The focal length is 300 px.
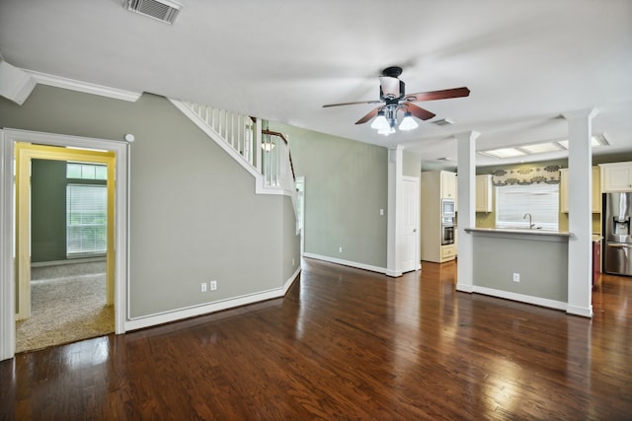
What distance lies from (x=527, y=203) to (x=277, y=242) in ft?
21.9

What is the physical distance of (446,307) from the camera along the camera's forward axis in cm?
406

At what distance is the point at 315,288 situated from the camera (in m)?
4.90

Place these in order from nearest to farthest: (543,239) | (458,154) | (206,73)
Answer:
(206,73)
(543,239)
(458,154)

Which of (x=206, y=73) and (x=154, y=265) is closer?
(x=206, y=73)

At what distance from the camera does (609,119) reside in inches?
158

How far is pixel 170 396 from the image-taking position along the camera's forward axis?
2.12 m

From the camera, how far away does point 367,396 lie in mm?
2121

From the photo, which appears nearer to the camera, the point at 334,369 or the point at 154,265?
the point at 334,369

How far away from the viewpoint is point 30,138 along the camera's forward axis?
269 cm

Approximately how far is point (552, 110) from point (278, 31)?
3538mm

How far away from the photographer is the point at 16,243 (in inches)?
132

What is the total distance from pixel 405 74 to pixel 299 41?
1.06 meters

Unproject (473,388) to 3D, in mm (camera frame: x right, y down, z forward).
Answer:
(1174, 1332, 2219)

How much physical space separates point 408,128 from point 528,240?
9.55 feet

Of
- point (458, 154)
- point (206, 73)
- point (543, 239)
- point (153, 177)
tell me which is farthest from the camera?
point (458, 154)

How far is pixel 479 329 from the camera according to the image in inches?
130

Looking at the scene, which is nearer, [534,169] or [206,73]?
[206,73]

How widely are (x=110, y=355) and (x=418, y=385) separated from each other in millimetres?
2681

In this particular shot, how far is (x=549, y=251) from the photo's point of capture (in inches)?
161

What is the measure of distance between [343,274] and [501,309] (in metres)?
2.71

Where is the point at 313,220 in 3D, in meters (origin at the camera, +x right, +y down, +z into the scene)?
(-0.06, 0.25, 7.53)

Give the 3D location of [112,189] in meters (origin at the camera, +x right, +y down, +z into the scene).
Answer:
(-2.73, -0.28, 3.99)
